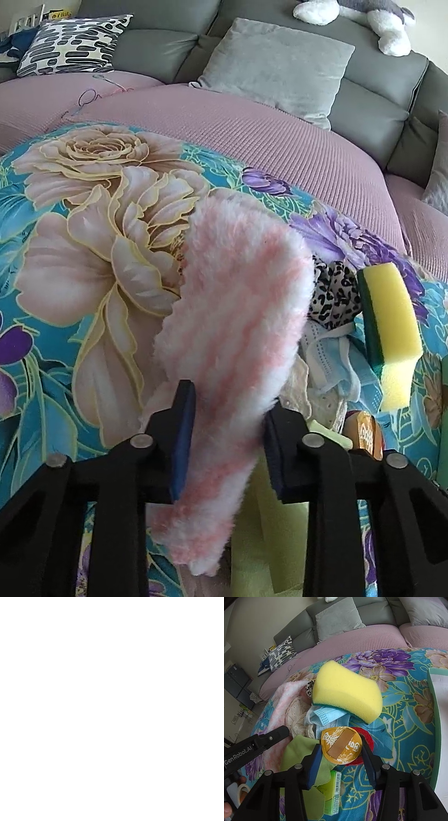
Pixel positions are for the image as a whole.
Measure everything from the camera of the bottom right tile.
Depth of the round gold disc located at [341, 744] from the viewer, in cm?
Answer:
About 11.1 cm.
How far back from the lens is the green cloth located at [303, 752], in cm?
Answer:
The depth is 12.3 cm.
Is the camera more than 18 cm away from the sponge located at [347, 693]?
Answer:
No
Out of the spot at [310, 639] and the green barcoded packet located at [336, 789], which is closer in?
Answer:
That would be the green barcoded packet located at [336, 789].
Which of the two, the spot at [334, 790] or the spot at [287, 676], is further from the camera?
Answer:
My answer is the spot at [287, 676].
Which is further off, the spot at [422, 754] or the spot at [314, 644]?
Answer:
The spot at [314, 644] is the more distant one.
